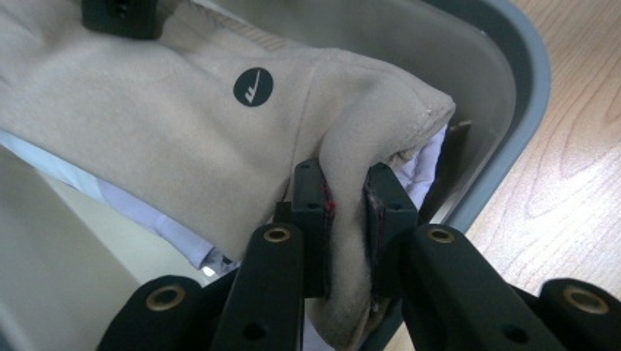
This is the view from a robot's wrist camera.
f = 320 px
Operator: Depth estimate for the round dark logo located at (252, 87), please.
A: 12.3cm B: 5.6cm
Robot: A
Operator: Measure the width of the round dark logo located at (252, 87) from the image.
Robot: 1.6cm.
